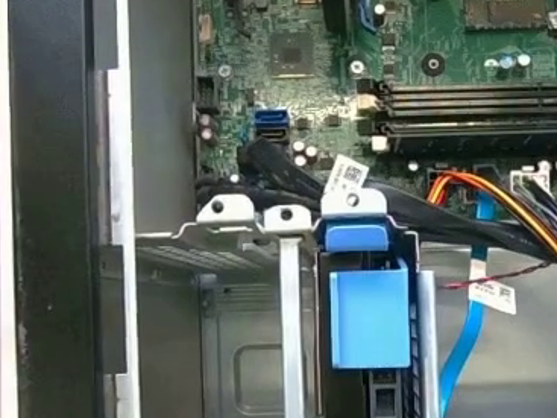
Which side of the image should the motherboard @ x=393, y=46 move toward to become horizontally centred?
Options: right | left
left
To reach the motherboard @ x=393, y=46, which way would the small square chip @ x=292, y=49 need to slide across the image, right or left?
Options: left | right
right
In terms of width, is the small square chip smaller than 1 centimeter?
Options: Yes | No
No
